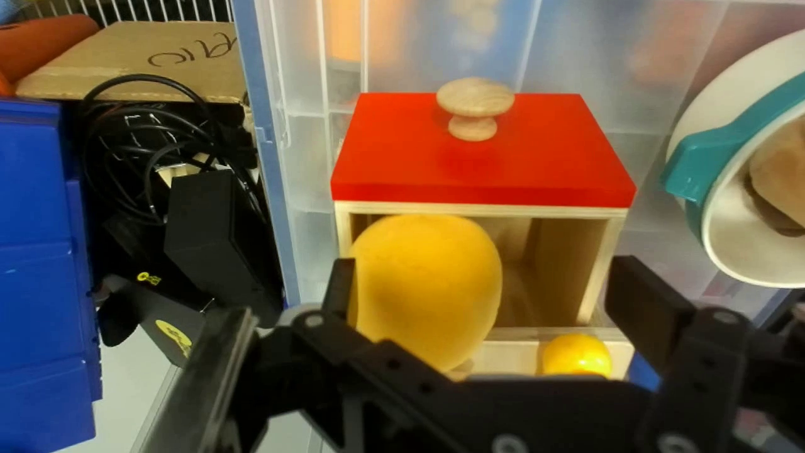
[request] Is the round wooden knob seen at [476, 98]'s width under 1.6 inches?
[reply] Yes.
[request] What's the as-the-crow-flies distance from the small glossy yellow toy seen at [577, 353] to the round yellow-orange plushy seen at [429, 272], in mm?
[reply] 73 millimetres.
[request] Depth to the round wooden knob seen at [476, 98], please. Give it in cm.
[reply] 18.9 centimetres.
